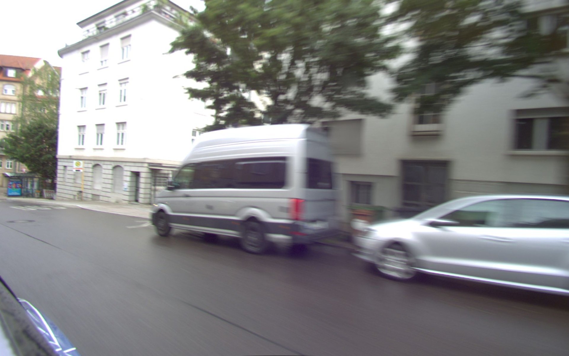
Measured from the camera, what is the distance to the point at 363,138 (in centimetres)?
1240

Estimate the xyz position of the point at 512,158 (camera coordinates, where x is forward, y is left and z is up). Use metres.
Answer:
(9.10, -7.16, 0.55)

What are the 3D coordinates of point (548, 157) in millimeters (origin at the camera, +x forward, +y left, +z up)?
(8601, -7820, 557)

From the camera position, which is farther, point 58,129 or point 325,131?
point 58,129

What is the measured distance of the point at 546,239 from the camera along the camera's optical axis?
12.0 ft

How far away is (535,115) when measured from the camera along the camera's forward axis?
8.86 m

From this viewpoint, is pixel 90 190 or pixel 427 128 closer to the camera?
pixel 427 128

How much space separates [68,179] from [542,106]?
114ft

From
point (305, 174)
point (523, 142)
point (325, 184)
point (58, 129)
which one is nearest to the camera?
point (305, 174)

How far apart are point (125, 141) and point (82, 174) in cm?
610

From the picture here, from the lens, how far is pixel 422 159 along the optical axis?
10.6m

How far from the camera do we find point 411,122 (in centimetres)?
1089

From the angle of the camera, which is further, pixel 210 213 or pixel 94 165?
pixel 94 165

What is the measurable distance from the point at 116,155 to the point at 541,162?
26.1 m

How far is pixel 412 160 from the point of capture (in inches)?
434

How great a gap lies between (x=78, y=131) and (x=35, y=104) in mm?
11370

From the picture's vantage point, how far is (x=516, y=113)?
913 cm

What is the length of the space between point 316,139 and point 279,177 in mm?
1135

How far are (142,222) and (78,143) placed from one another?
21808mm

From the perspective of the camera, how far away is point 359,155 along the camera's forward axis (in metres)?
11.8

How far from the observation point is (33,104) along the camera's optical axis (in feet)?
110

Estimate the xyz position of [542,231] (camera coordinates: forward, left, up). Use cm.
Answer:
(368, -327, -66)

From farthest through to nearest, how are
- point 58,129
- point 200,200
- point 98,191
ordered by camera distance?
point 58,129 > point 98,191 > point 200,200
